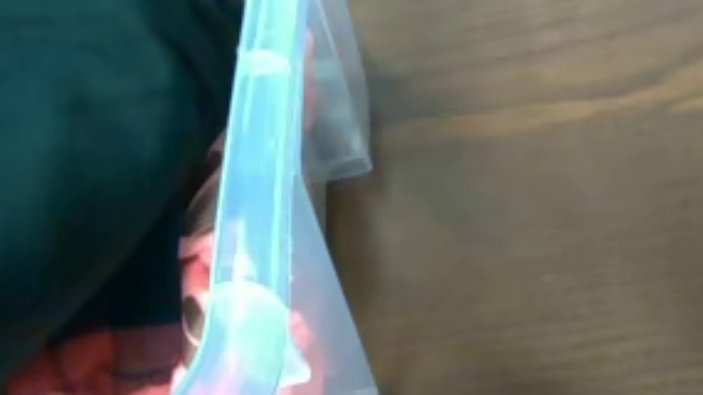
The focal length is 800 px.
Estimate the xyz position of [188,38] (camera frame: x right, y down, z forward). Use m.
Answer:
(-0.040, -0.040, 0.209)

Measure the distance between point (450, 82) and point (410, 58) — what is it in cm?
2.9

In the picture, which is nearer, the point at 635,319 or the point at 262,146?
the point at 262,146

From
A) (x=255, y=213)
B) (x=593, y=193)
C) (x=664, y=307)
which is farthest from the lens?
(x=593, y=193)

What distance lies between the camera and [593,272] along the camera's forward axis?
262 millimetres

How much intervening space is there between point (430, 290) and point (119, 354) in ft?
0.363

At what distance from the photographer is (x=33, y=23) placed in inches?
7.79

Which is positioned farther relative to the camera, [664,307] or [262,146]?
[664,307]

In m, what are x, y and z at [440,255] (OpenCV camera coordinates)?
(0.033, 0.021, 0.287)

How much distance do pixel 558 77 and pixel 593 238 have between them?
8.7cm

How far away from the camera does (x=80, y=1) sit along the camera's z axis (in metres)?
0.200

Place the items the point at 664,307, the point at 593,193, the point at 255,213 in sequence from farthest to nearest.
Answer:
the point at 593,193 → the point at 664,307 → the point at 255,213

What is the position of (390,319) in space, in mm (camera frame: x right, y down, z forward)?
(14, 42, 276)

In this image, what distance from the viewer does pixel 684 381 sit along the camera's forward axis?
227mm

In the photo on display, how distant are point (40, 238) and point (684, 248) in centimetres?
19.3

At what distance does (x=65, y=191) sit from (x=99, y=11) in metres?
0.048

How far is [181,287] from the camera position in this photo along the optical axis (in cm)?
21.0

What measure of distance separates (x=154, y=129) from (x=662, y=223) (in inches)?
6.71

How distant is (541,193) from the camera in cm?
29.0

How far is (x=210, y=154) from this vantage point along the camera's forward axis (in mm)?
215

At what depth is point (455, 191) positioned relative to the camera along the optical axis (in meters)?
0.304

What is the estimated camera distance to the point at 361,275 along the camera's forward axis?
0.958 feet
